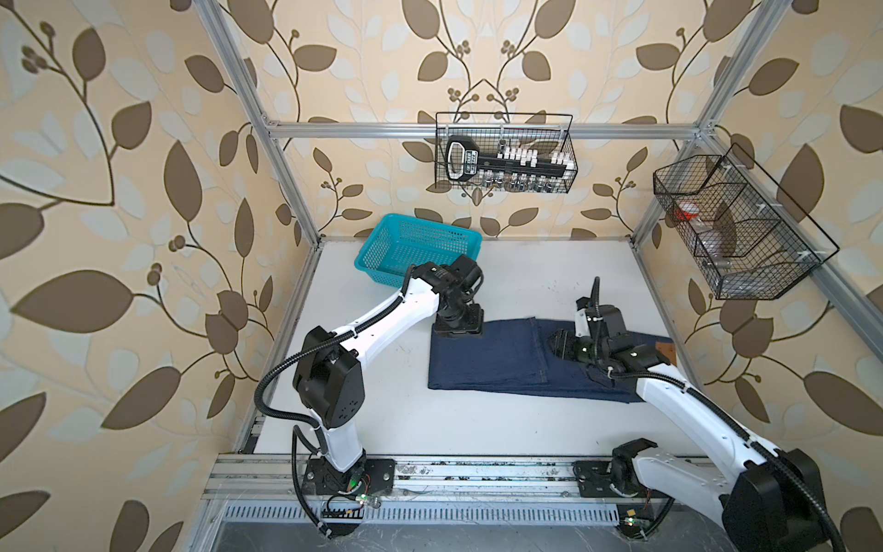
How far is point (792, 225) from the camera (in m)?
0.680
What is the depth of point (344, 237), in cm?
126.0
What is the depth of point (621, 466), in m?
0.661
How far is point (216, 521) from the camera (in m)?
0.705
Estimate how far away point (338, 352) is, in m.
0.491
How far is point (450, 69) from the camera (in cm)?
83.1
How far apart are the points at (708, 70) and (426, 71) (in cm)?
69.3
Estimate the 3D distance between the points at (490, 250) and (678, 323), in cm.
64.2
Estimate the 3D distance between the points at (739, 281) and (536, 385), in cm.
48.7
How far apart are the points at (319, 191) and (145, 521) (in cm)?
88.1
